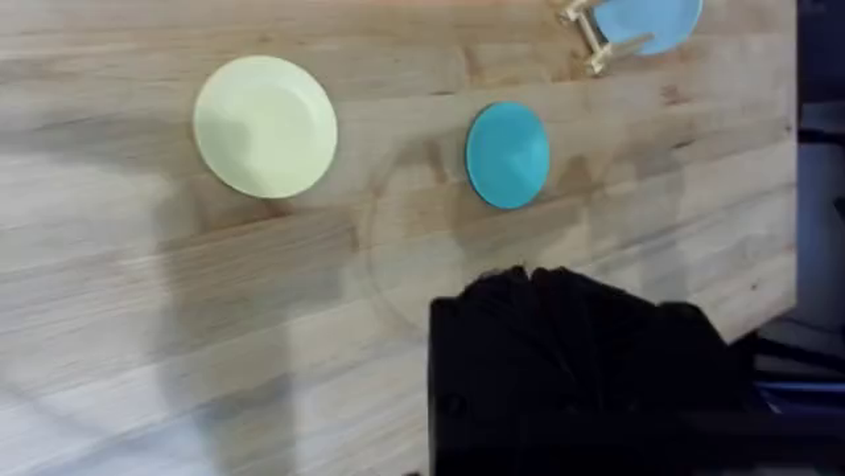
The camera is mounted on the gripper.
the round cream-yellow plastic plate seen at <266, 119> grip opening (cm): 11.3
